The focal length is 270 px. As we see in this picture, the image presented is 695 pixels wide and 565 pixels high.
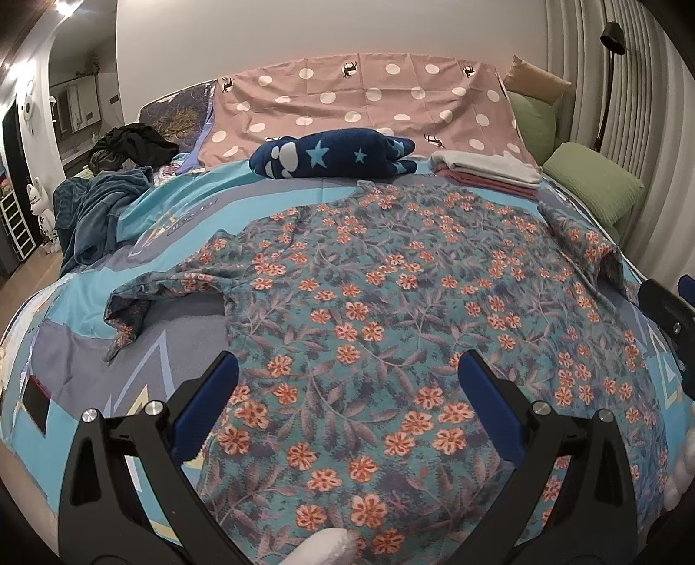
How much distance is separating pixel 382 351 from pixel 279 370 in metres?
0.079

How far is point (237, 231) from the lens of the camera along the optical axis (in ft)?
1.180

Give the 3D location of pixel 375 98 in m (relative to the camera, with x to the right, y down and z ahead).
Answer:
(0.122, -0.774, 0.979)

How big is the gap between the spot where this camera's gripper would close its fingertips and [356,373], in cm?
6.2

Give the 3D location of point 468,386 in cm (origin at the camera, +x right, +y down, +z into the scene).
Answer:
(5.1, 4.7, 9.7)

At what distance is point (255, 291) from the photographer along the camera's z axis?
247mm

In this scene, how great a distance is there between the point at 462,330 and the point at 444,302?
3.5 cm

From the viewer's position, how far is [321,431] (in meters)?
0.146

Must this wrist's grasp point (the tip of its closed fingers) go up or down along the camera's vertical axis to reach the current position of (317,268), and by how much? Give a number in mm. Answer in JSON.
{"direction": "up", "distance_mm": 42}

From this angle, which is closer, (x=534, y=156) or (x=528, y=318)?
(x=528, y=318)

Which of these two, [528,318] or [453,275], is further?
[453,275]

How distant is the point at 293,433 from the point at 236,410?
4.5cm

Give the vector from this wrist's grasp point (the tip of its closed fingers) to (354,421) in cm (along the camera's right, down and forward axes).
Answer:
(0.4, 5.9, 2.1)

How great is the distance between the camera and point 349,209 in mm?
377

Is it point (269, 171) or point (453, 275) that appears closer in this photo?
point (453, 275)

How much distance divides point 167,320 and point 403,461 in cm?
26.2

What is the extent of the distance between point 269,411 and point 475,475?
0.139m

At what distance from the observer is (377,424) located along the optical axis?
0.149m

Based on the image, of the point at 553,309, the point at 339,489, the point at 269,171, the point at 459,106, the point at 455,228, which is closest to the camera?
the point at 339,489

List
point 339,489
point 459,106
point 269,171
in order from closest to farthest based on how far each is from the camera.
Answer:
point 339,489 → point 269,171 → point 459,106

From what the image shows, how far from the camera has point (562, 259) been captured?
11.01 inches

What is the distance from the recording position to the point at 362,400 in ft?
0.539

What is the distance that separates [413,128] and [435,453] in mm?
1060

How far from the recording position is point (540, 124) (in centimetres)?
96.7

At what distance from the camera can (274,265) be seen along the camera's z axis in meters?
0.282

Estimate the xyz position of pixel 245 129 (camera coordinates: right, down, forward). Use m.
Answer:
(-0.438, -0.623, 0.956)

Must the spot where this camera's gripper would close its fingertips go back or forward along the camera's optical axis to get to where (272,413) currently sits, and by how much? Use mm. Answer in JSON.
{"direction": "forward", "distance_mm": 25}
